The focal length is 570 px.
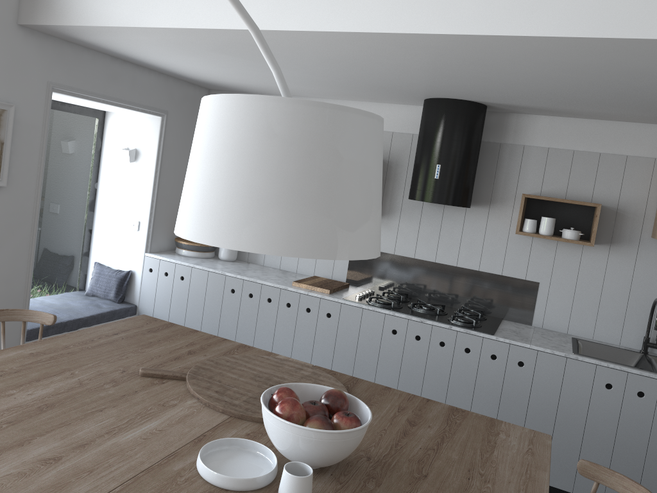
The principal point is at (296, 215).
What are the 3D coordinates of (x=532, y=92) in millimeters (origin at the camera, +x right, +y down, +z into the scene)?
(1272, -666, 3048)

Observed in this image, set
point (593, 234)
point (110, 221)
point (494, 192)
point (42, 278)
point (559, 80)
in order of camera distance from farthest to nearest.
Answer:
1. point (110, 221)
2. point (42, 278)
3. point (494, 192)
4. point (593, 234)
5. point (559, 80)

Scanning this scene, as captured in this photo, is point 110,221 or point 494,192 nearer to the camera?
point 494,192

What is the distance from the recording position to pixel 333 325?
3.81 metres

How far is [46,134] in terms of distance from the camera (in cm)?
346

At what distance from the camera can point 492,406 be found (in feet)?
11.1

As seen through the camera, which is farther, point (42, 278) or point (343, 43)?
point (42, 278)

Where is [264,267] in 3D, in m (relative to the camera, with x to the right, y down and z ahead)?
(-0.25, 0.42, 4.62)

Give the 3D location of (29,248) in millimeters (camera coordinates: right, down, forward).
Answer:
(-1642, 202, 3502)

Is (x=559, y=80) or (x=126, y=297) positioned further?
(x=126, y=297)

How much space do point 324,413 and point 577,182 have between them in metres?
2.84

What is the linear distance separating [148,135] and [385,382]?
2.58 m

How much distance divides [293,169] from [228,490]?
863 millimetres

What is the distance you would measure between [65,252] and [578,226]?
3.78m

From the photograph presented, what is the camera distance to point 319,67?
319 centimetres

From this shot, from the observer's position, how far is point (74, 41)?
3.47m

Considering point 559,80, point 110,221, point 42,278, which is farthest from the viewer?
point 110,221

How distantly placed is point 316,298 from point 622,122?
2.25 m

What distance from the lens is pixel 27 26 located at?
10.5 ft

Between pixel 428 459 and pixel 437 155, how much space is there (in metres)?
2.31

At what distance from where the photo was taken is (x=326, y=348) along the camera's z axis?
3833mm

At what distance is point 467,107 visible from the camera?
3606 millimetres

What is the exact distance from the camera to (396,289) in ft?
13.8
